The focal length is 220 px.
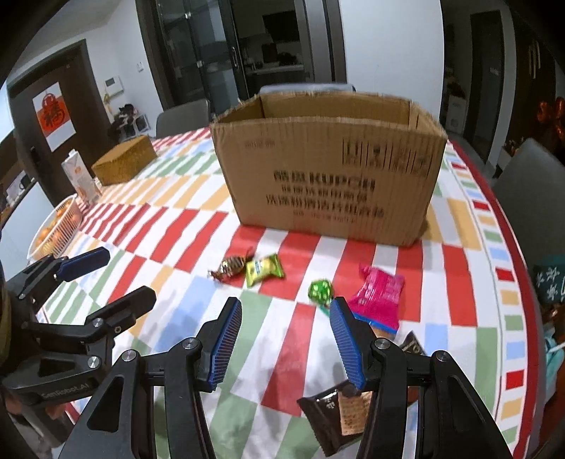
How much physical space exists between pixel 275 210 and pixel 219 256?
0.314 ft

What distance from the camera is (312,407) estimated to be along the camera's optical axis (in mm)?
140

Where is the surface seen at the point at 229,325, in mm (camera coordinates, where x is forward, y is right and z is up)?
(96, -27, -39)

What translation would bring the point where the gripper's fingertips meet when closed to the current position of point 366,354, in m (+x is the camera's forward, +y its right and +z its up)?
(-0.055, 0.031, -0.007)

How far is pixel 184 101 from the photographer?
1519mm

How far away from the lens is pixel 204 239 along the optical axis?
0.996 ft

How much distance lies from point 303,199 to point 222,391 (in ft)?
0.709

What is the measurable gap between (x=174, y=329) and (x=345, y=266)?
0.696ft

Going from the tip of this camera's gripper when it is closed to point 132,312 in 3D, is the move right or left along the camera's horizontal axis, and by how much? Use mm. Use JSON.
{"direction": "left", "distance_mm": 95}

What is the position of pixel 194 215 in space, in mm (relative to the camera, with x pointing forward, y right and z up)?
(347, -155, 48)

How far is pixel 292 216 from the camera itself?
26.2 centimetres

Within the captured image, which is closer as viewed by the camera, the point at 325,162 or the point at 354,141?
the point at 354,141

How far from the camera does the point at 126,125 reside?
142.5 cm

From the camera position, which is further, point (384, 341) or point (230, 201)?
point (230, 201)

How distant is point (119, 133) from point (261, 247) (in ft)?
7.715

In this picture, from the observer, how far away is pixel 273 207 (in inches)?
10.19

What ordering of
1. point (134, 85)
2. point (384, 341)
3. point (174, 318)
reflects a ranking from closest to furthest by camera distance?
point (384, 341) < point (174, 318) < point (134, 85)

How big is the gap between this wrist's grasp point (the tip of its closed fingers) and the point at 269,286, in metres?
0.112

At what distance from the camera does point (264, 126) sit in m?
0.178

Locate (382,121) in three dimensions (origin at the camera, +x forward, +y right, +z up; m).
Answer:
(0.255, 0.140, 0.174)

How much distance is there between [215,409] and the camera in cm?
15.4

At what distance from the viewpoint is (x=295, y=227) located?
0.908 ft

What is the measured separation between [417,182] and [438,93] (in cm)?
130.6

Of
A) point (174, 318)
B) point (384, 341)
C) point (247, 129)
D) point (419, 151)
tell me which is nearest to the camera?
point (384, 341)

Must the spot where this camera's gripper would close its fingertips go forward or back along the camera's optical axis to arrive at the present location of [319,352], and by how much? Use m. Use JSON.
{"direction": "forward", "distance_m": 0.055}

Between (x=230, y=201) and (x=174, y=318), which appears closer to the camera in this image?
(x=174, y=318)

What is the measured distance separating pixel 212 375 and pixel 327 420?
0.418 feet
